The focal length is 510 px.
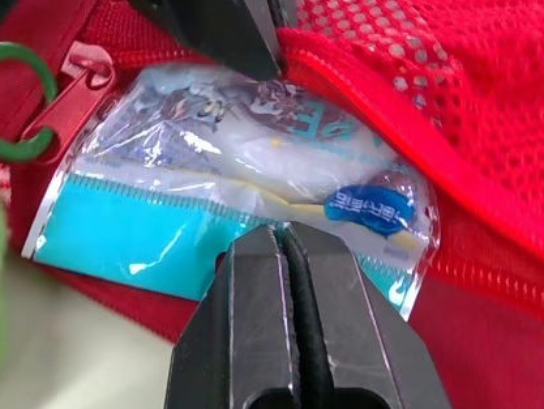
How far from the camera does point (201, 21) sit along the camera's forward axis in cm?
9.8

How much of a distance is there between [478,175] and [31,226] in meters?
0.093

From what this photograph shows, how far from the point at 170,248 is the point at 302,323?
43 mm

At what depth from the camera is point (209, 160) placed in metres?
0.109

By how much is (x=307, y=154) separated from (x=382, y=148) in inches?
0.62

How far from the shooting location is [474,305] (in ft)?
0.325

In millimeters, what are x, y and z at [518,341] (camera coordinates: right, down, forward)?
(45, 25, 97)

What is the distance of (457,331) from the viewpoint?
0.096 meters

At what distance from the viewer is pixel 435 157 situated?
0.346 ft

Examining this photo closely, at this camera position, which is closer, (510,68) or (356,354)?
(356,354)

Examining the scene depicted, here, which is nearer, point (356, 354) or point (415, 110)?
point (356, 354)

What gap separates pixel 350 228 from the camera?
10.4 centimetres

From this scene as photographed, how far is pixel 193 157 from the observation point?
109mm

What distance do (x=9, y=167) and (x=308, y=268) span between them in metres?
0.072

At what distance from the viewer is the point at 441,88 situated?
111mm

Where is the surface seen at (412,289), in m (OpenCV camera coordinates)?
(0.027, 0.016, 0.100)

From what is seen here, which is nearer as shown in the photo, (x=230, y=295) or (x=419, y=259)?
(x=230, y=295)

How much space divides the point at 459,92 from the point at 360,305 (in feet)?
0.208

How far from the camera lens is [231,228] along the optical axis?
0.104 meters

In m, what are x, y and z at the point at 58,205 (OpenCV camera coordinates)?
(-0.046, 0.000, 0.104)

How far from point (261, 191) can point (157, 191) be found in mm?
22
